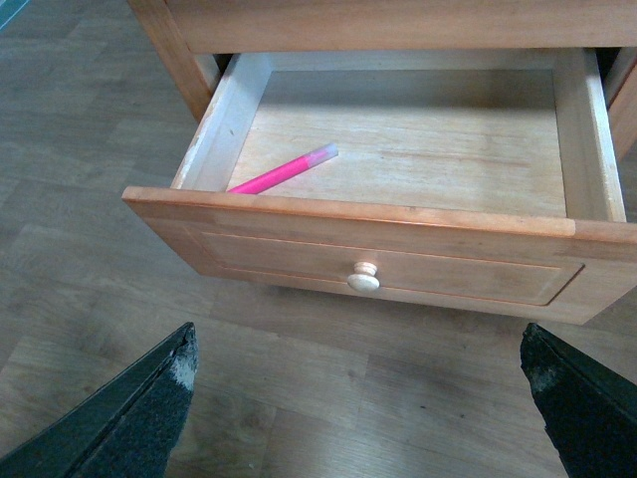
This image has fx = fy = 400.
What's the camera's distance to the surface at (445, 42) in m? 0.31
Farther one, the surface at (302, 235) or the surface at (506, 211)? surface at (506, 211)
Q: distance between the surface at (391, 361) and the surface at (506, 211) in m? 0.33
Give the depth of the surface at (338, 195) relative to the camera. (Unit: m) 0.39
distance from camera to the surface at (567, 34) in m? 0.29
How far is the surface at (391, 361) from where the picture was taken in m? 0.60
